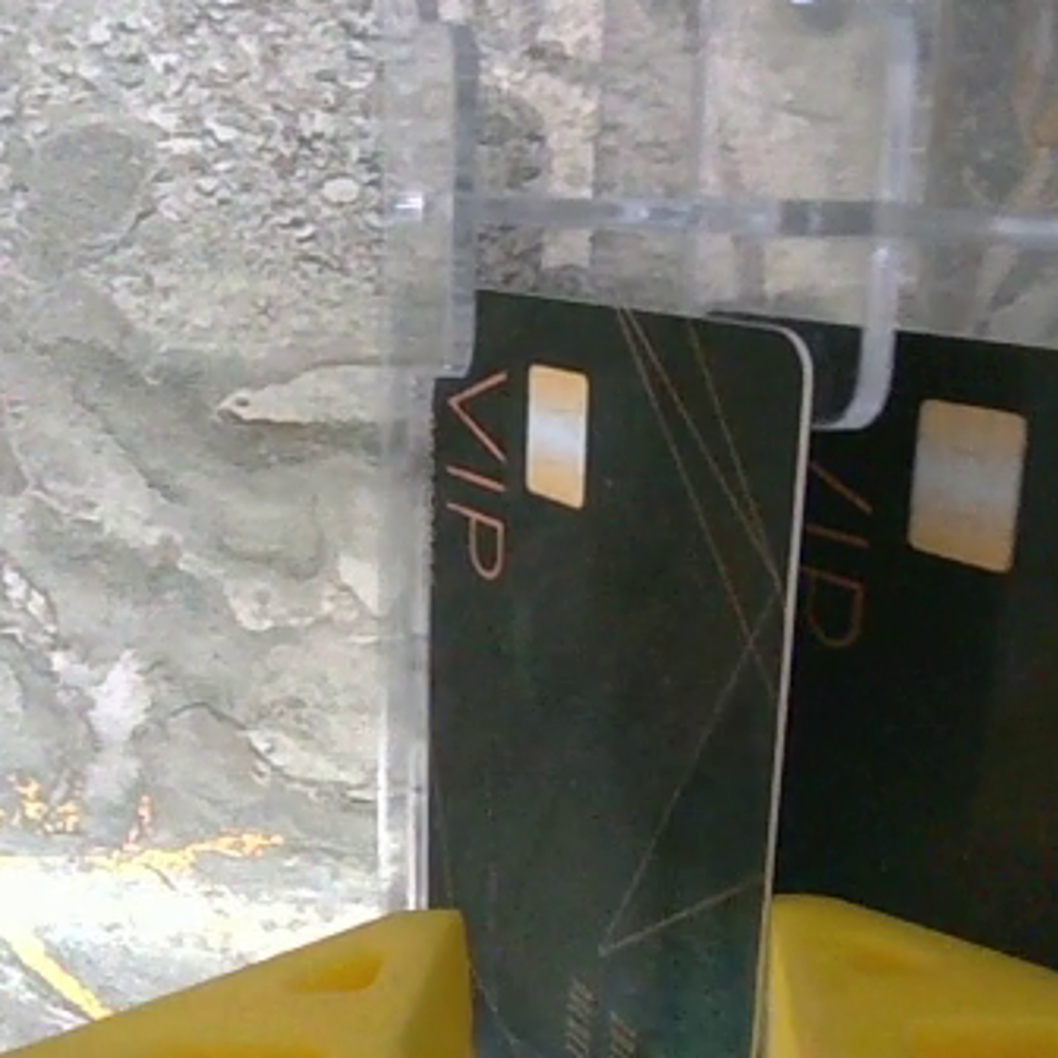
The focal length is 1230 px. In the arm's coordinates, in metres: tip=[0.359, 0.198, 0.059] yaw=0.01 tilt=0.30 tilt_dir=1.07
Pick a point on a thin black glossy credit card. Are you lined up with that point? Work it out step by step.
Thin black glossy credit card: at (621, 448)
Where the gripper would land: (608, 935)
Gap right in the picture ≈ 0.002 m
Gap up in the picture ≈ 0.038 m
Picture right, in the arm's axes = (cos(yaw), sin(yaw)) = (cos(0.01), sin(0.01)) = (1.000, 0.010)
Picture up, in the arm's axes = (-sin(yaw), cos(yaw)) = (-0.010, 1.000)
Move = gap right * picture right + gap up * picture up = 0.002 * (1.000, 0.010) + 0.038 * (-0.010, 1.000) = (0.002, 0.038) m
Target = tip + move = (0.359, 0.198) + (0.002, 0.038) = (0.361, 0.236) m
Distance to move = sqrt(0.002^2 + 0.038^2) = 0.038 m
Lined up (within 0.02 m)? 0.038 >= 0.02, so no
